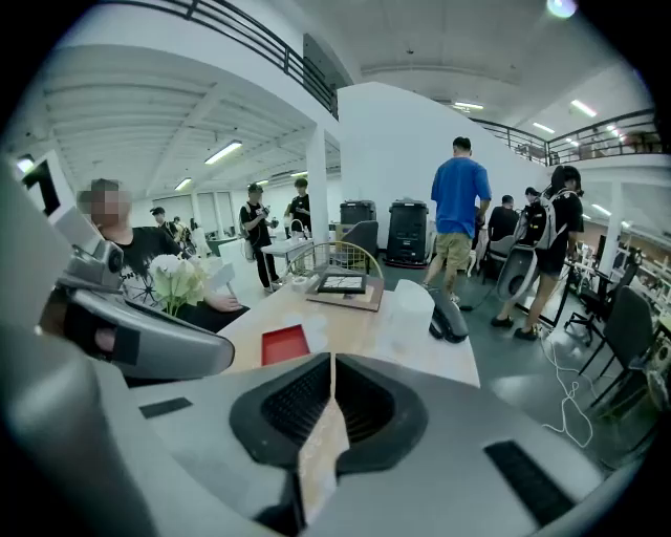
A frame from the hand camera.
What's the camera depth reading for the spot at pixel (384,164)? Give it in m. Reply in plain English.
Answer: The estimated depth of the spot at pixel (384,164) from the camera is 2.41 metres.
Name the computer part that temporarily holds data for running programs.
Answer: RAM
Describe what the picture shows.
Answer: A wide fisheye view from a robot shows a light tabletop with a red tray and white flowers nearby, while several people sit and stand around a bright, white-walled room.
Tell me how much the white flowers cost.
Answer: Can't tell from the photo.
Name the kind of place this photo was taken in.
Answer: A large indoor workspace
